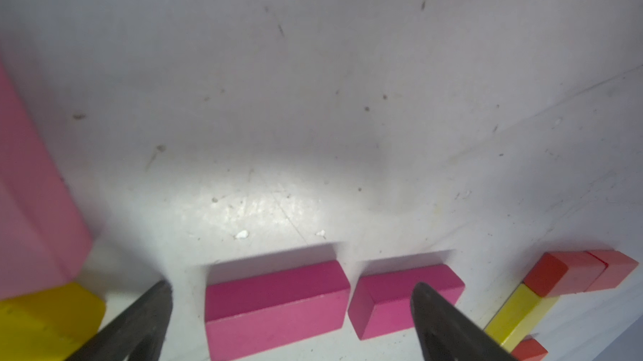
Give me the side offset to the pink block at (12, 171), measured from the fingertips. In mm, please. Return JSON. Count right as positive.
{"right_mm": -61}
